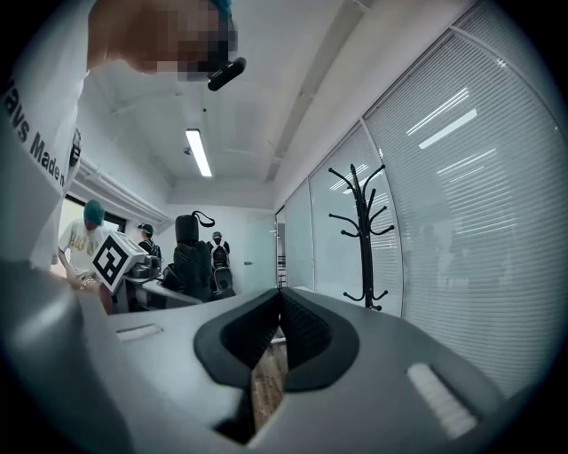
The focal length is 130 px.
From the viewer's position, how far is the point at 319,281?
189.7cm

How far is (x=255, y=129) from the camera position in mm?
2531

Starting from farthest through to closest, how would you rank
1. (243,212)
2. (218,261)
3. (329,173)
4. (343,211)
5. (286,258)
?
(243,212) > (286,258) > (218,261) > (329,173) > (343,211)

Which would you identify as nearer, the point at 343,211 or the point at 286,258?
the point at 343,211

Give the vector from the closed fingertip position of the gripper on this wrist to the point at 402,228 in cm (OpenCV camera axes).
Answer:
(90.7, -1.9, 71.1)

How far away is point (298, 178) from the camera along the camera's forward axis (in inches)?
104.01

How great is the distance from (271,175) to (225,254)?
2.825m

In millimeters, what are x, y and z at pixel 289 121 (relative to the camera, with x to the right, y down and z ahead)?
(141, -2186, 2468)

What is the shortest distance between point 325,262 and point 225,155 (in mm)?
3420

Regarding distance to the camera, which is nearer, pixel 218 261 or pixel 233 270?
pixel 218 261

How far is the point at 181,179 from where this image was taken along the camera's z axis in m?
3.750

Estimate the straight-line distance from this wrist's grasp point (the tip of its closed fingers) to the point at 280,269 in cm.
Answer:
362.3

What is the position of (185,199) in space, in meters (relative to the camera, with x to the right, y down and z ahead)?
(-3.048, -0.779, 3.642)

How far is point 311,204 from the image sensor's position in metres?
2.183

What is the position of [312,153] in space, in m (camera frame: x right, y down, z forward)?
(0.507, -1.200, 2.116)

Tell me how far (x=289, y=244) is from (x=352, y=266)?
5.844 feet

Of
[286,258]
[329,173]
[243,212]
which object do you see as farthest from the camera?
[243,212]

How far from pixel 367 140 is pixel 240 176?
3.791 meters

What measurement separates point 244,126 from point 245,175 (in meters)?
1.735

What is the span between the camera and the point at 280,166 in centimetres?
378.4

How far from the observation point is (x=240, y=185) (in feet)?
13.467

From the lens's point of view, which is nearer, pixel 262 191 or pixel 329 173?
pixel 329 173

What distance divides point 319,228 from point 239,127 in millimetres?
2621

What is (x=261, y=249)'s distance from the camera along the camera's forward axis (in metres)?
3.771

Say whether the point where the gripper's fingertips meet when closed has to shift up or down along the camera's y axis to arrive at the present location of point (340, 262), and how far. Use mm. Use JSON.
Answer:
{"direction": "down", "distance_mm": 412}

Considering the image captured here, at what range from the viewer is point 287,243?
3.157 metres

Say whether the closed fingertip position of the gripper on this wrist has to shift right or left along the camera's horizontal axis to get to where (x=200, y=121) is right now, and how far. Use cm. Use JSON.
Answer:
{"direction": "left", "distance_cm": 166.6}
